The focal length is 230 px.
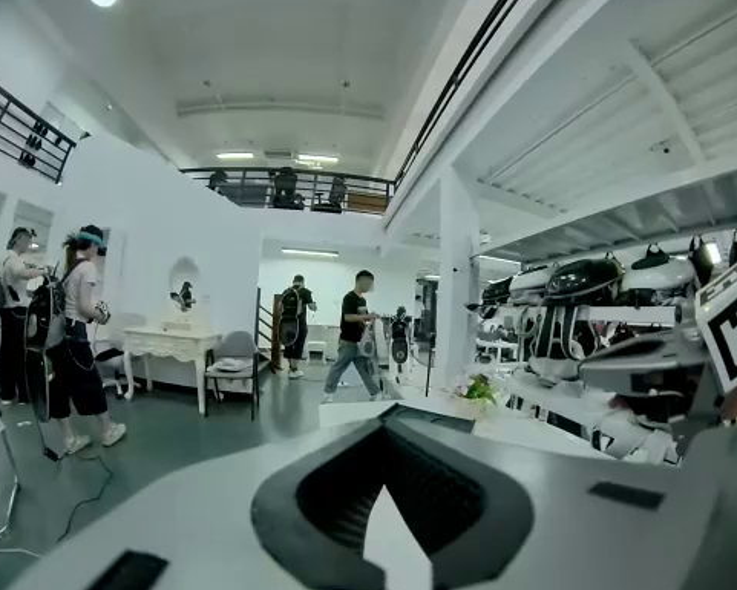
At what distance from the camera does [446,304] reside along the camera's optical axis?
169.9cm

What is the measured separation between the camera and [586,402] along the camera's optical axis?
74.5 centimetres

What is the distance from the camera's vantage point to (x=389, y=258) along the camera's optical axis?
536.2 centimetres

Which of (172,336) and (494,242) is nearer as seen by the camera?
(494,242)

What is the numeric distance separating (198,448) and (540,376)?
7.682 feet

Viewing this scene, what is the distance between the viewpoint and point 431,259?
17.701 ft

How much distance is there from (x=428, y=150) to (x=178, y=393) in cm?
371.6

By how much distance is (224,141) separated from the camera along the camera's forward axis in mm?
5780

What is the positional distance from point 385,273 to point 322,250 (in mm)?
1509

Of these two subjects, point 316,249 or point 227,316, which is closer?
point 227,316

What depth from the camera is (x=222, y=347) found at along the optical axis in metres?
2.23

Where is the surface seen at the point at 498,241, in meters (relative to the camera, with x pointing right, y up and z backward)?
(0.805, 0.340, -1.303)

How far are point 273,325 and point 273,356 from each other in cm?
52.7

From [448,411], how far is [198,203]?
3120 millimetres

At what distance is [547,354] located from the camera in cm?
85.1

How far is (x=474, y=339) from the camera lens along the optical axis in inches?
62.94

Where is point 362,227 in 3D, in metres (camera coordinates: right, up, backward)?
(-0.118, 1.239, -4.175)

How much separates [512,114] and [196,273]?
3147mm

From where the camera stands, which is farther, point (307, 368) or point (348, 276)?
point (348, 276)

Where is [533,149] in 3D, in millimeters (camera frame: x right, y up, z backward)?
(1439, 1309, -1583)

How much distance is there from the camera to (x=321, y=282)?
5.04 m

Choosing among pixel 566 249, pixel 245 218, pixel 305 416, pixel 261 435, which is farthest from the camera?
pixel 245 218

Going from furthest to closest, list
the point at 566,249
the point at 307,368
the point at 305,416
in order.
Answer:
the point at 307,368 → the point at 305,416 → the point at 566,249
